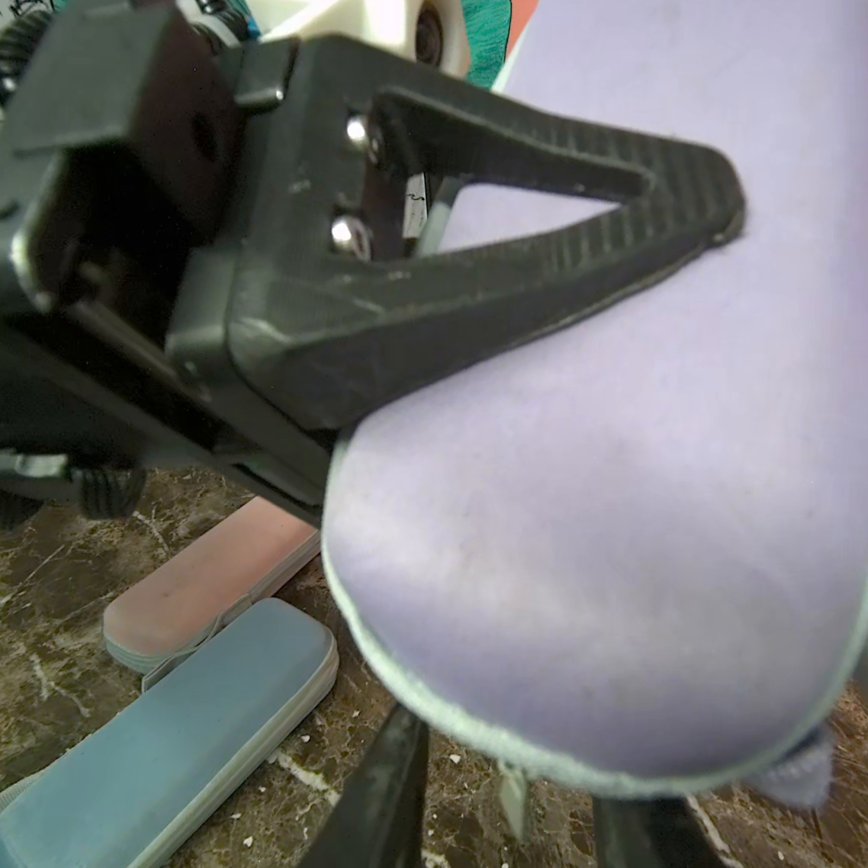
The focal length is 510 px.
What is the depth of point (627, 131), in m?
0.090
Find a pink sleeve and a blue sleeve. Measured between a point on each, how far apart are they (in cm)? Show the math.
Pink sleeve: at (218, 570), depth ≈ 36.8 cm
Blue sleeve: at (172, 736), depth ≈ 27.4 cm
Difference in the image plane ≈ 6.3 cm
Depth difference = 36.8 - 27.4 = 9.4 cm
Distance = √(difference in the image plane² + depth difference²) = √(6.3² + 9.4²) = 11.3 cm
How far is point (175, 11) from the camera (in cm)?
7.3
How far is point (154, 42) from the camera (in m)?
0.069
